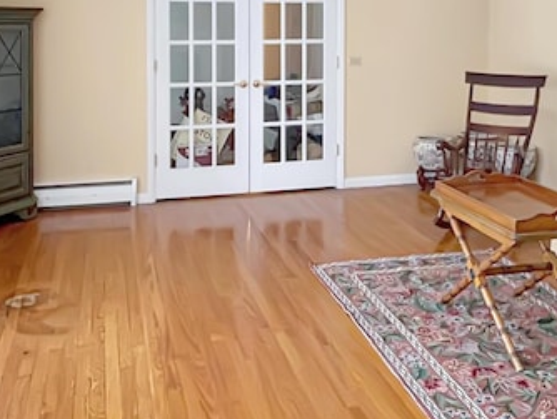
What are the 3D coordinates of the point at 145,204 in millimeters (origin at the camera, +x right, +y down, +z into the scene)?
(-1049, -43, 6911)

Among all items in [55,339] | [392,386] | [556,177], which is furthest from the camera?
[556,177]

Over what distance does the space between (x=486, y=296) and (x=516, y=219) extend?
0.40 metres

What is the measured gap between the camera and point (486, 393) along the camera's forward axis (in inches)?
129

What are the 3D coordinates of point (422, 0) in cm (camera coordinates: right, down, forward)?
(125, -182, 726)

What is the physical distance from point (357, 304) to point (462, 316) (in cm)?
55

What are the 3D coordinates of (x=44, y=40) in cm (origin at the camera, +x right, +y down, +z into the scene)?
(-177, -128, 661)

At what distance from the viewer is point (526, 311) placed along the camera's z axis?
13.5 ft

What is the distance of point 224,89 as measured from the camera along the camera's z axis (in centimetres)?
701

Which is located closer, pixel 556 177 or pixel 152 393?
pixel 152 393

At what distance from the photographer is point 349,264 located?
507cm

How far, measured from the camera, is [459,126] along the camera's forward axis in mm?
7494

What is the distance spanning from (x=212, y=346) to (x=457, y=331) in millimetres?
1129

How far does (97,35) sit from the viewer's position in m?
6.70

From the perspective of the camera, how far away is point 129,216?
6543 millimetres

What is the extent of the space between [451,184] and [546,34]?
2.84 meters

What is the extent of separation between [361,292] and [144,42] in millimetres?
3226

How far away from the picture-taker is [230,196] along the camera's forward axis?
7.15m

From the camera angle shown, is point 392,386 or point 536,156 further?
point 536,156

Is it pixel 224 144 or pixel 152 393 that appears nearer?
pixel 152 393

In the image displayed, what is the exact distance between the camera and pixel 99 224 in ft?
20.6

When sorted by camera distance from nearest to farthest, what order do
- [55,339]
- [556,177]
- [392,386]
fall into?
[392,386]
[55,339]
[556,177]

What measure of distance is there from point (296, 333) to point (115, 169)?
3.30 meters
